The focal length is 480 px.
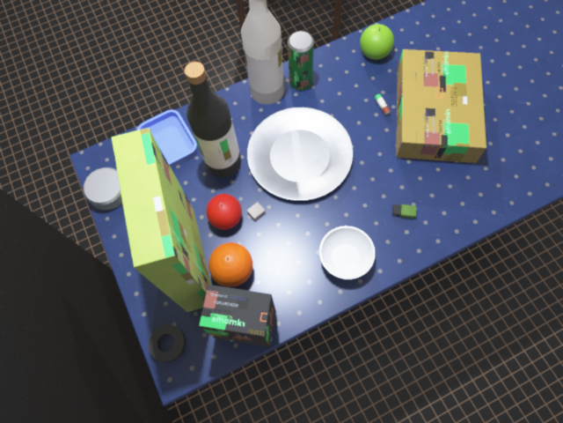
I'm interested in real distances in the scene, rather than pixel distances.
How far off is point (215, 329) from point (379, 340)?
0.964m

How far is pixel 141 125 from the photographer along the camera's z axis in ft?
3.419

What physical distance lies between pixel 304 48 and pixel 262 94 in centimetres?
13.9

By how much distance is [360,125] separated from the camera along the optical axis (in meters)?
1.043

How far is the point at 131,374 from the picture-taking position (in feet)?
4.363

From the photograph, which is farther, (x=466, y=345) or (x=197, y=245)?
(x=466, y=345)

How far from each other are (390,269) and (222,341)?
0.345 meters

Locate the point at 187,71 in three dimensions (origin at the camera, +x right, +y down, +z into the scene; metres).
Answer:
(-0.145, -0.216, 0.743)

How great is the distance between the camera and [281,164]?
3.315 ft

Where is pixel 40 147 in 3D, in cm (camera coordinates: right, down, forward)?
(-95.8, -25.4, 190.9)

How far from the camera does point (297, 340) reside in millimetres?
1589

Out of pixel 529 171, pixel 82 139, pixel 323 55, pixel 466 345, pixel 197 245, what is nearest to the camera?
pixel 197 245

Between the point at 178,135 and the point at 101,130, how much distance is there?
102.2 centimetres

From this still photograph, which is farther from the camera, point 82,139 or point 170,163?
point 82,139

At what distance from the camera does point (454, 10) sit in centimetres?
115.4

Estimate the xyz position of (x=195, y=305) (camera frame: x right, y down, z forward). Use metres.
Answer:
(-0.157, 0.171, 0.875)

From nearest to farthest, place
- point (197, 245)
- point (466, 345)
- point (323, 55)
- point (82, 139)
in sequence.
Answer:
point (197, 245)
point (323, 55)
point (466, 345)
point (82, 139)

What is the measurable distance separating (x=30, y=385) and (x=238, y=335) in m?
0.355

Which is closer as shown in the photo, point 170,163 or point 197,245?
point 197,245

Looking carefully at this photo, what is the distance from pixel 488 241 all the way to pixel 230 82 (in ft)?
3.876

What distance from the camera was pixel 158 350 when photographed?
2.827 feet

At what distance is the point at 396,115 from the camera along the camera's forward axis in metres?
1.050

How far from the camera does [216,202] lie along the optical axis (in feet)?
3.015
